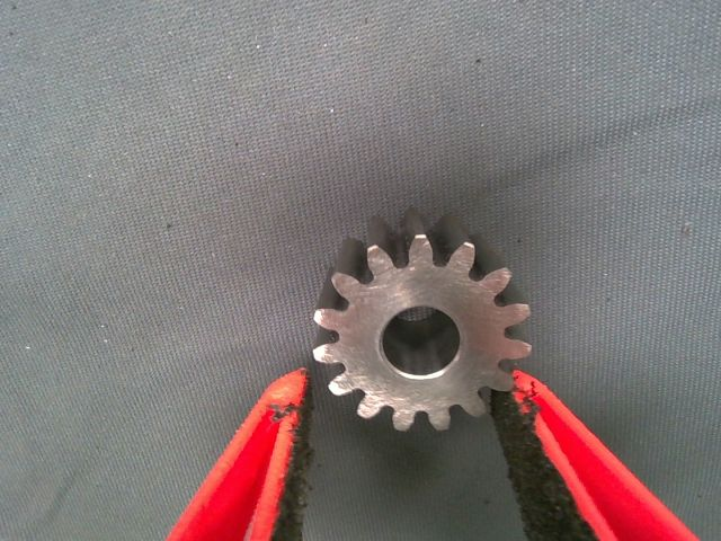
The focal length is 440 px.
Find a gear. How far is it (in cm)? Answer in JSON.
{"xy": [417, 327], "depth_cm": 9.5}
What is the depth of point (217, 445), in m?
0.12
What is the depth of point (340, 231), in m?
0.10
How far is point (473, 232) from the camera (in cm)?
9.9
